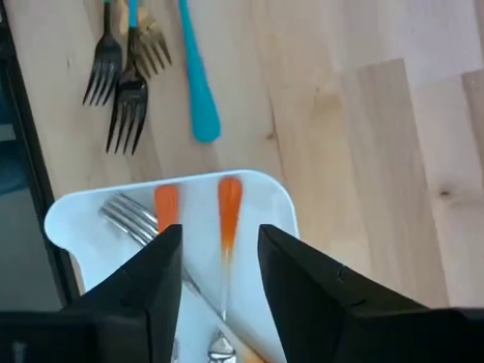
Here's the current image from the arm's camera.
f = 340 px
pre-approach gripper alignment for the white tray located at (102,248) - 80 millimetres to the left, 75 millimetres down
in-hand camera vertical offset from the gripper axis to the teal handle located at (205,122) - 11 millimetres up
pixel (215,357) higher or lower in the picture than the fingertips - lower
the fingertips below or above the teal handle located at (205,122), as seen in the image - below
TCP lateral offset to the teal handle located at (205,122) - 4 millimetres to the left
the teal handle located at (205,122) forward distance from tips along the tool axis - 151 millimetres
